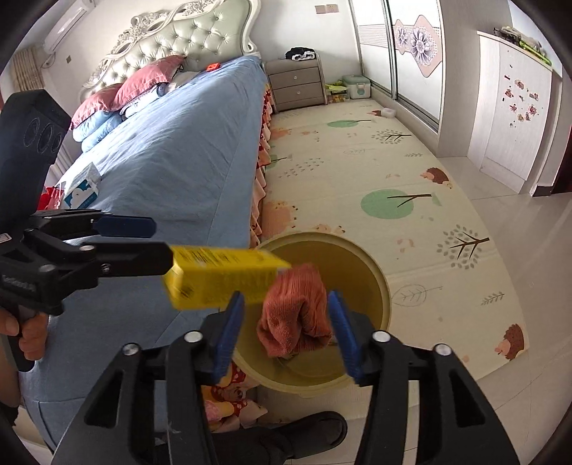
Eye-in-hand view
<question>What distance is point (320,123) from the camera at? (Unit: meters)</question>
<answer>1.272 m</answer>
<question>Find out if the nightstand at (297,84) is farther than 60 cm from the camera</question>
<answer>Yes</answer>
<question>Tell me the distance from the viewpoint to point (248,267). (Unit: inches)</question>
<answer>7.6 in</answer>
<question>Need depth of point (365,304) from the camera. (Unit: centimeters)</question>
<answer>41.4 cm</answer>
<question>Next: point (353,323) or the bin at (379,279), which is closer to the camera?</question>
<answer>Point (353,323)</answer>
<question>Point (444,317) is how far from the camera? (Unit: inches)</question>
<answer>18.6 in</answer>
